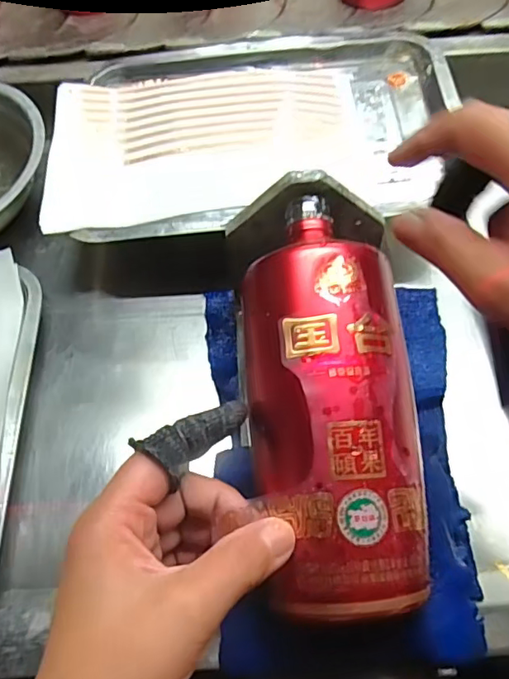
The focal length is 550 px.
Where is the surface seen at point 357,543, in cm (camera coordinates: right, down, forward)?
(4.3, 8.5, 22.7)

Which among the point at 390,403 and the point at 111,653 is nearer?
the point at 111,653

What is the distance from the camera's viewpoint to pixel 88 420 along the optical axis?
385mm

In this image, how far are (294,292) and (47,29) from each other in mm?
480

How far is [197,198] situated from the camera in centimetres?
42.0

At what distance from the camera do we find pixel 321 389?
24.2 cm

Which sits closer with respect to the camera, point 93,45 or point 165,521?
point 165,521

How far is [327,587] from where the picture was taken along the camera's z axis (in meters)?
0.229

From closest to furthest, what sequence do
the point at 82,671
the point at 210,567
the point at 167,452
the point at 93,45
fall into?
the point at 82,671, the point at 210,567, the point at 167,452, the point at 93,45

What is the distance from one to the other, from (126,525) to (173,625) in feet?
0.140

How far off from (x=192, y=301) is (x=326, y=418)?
209mm

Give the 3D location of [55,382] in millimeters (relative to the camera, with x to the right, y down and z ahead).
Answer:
(-143, 31, 392)

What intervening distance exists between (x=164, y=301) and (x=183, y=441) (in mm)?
199

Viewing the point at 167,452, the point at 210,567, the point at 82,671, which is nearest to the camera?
the point at 82,671

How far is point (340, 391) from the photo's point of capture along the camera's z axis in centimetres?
24.1

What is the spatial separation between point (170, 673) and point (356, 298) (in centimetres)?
16.9

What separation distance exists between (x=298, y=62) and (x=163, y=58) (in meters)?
0.123

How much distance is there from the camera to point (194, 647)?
193mm

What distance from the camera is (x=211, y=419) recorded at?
0.252m

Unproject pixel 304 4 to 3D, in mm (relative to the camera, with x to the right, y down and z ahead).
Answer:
(52, -346, 563)

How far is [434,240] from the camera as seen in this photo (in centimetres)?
23.1

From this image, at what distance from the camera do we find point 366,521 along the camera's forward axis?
22.9 centimetres

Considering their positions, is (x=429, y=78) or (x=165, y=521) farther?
(x=429, y=78)
